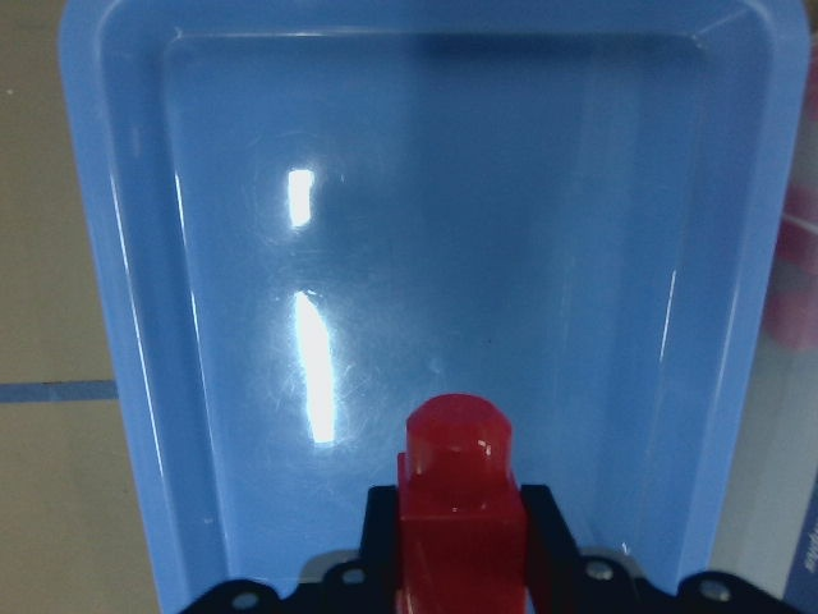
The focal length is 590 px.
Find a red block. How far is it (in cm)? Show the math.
Pixel: (458, 495)
Opposite edges: (399, 503), (522, 503)
Size in pixels = 522 - 399 = 123 px
Physical size ~ 2.9 cm
Depth = focal length * physical size / size in pixels = 590 * 2.9 / 123 = 13.9 cm
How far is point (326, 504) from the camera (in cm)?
29.9
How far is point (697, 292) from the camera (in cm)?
26.0
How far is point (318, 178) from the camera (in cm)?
24.4
